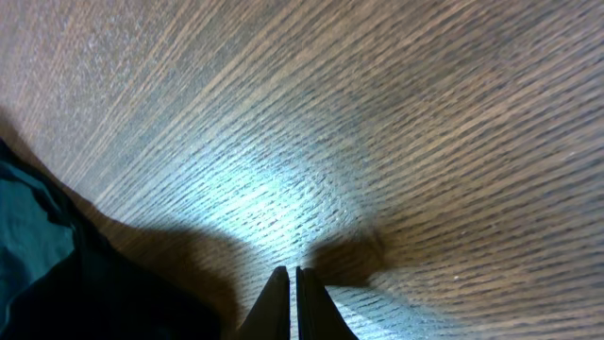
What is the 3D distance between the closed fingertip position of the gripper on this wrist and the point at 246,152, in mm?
45

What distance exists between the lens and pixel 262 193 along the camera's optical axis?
104 millimetres

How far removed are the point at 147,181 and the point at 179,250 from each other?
33 mm

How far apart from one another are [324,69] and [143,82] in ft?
0.253

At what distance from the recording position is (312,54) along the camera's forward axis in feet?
0.280

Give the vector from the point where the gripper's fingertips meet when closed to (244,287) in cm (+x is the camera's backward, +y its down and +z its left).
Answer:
(-2.2, 1.0, 2.1)

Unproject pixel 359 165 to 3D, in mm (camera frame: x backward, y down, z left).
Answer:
(-86, -1, -17)

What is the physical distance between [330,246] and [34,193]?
18.2cm

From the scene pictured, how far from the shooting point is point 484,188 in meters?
0.072

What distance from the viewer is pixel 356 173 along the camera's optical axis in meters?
0.087

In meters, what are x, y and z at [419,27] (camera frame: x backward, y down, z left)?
(-0.072, -0.033, -0.028)

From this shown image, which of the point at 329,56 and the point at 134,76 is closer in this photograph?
the point at 329,56

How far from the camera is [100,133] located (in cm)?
14.1

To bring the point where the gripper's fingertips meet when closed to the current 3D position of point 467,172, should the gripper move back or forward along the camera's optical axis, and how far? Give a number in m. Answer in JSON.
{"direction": "back", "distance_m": 0.022}

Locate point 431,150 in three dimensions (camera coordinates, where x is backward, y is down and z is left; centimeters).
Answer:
(-7.6, -0.5, -3.3)

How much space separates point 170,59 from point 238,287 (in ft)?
0.292

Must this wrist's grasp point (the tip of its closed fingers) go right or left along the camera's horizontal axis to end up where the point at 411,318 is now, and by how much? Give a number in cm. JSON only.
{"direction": "right", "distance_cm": 3.2}

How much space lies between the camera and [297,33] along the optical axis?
86mm

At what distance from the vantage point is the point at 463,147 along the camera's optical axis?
7.2 centimetres

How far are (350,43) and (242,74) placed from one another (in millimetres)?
37

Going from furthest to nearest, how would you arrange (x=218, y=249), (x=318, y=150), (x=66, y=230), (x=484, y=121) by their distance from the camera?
(x=66, y=230) → (x=218, y=249) → (x=318, y=150) → (x=484, y=121)

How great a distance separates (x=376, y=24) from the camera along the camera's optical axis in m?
0.076

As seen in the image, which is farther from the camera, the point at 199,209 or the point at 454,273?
the point at 199,209

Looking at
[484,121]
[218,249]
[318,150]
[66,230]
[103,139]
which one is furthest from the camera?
[66,230]

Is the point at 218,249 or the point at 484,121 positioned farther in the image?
the point at 218,249

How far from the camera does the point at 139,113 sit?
0.125 meters

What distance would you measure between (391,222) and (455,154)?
0.025 metres
